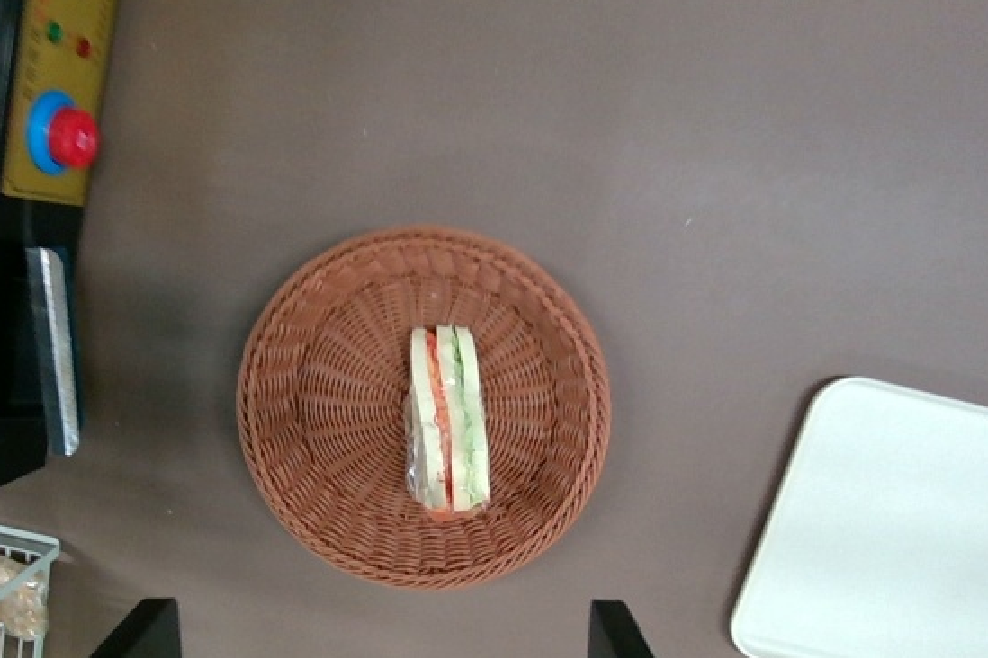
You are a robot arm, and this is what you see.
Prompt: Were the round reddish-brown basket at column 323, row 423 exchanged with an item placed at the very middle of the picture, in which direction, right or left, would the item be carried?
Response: left

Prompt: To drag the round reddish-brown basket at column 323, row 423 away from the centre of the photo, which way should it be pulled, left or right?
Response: left

